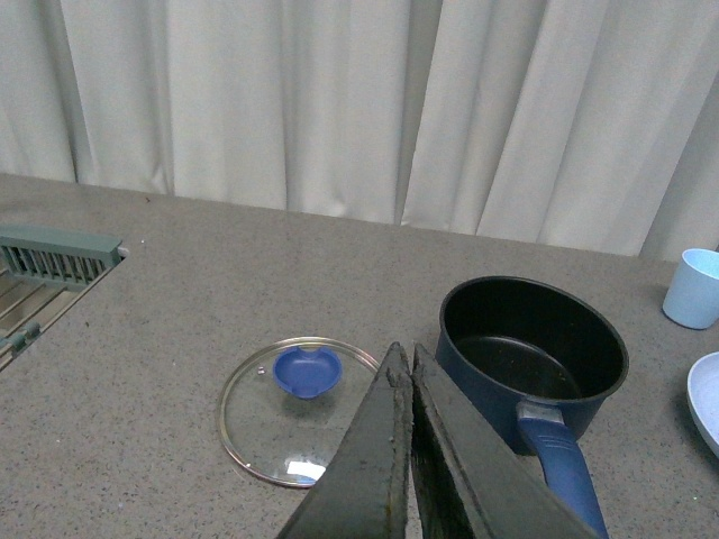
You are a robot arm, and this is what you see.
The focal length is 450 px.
Less than 0.3 m between the lens and the spot at 209,434? Write 1 for yes and 0 for no.
0

From the spot at 169,475, how far is the spot at 270,440 in meters?
0.084 m

The spot at 246,485 vs the spot at 135,191: is the first one farther from the camera? Write 1 for yes and 0 for no.
0

What depth would a depth sensor at the camera report for the spot at 314,110 in meters?
0.665 m

